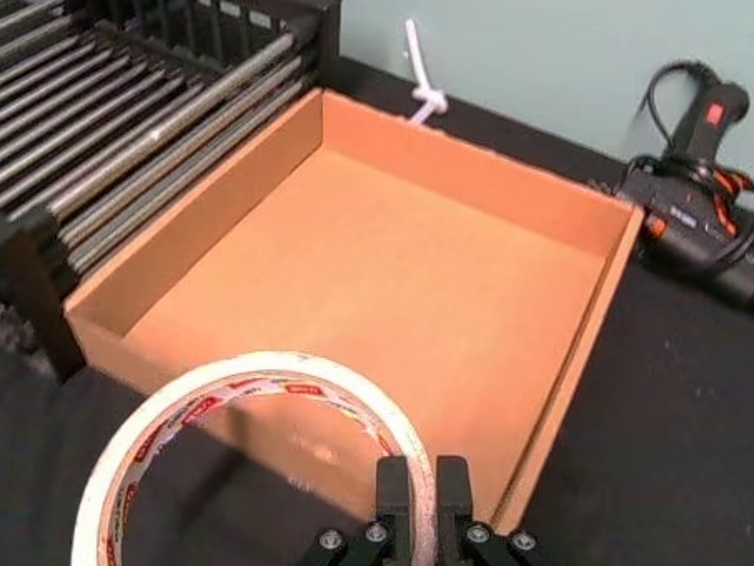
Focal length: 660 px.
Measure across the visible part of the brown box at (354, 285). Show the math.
Real size ≈ 20.0 cm
Endpoints: (165, 212), (580, 373)
Size in pixels = √((580 − 165)² + (373 − 212)²) = 445 px
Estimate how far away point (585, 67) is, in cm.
41.3
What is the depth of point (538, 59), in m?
0.425
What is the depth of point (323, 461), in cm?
23.5
